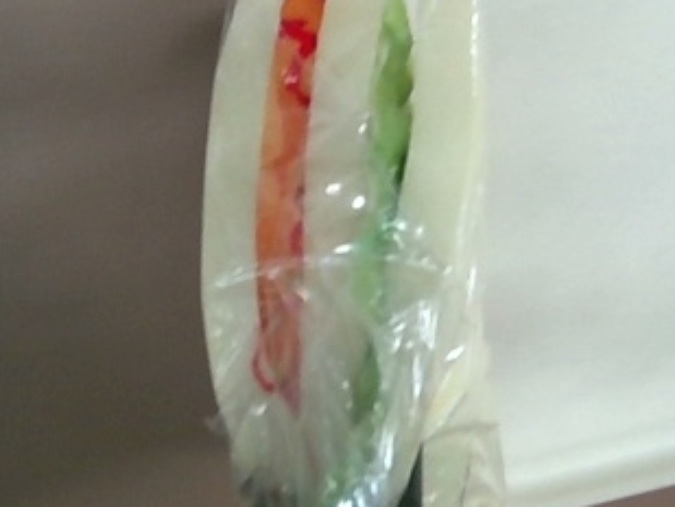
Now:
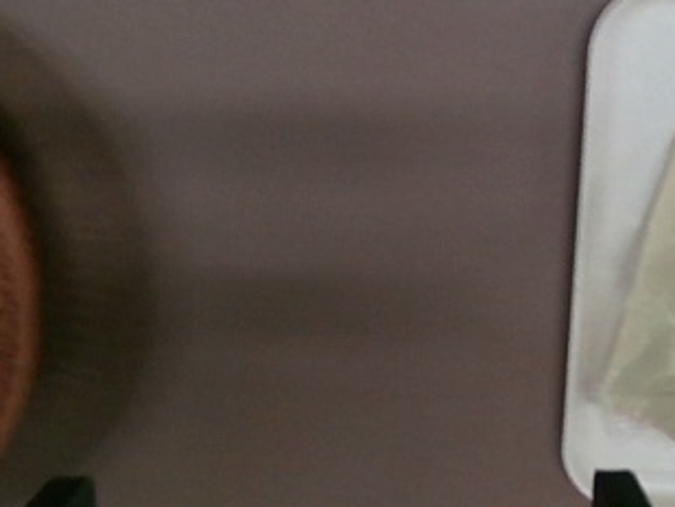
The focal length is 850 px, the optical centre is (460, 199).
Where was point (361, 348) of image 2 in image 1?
[87, 415]
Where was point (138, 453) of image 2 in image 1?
out of view
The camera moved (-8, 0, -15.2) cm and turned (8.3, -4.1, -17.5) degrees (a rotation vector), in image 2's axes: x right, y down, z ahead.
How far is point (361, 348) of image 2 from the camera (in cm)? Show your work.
Match in image 1: (87, 415)
Lens distortion: small
With the camera's turn undone = (87, 415) rotated by (-8.3, 4.1, 17.5) degrees = (78, 424)
Parallax in x = 78 - 361 = -283 px
Pixels from centre = 78 - 460 = -382 px
Depth = (focal length · move right - pixels from centre · move ahead) / parallax = (850 · (-8) - (-382) · (-15.2)) / (-283) = (-6800 - 5806.4) / (-283) = -12606.4 / (-283) = 44.5 cm
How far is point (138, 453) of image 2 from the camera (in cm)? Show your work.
Match in image 1: out of view, so can't triangulate
Estimated depth ≈ 46.7 cm
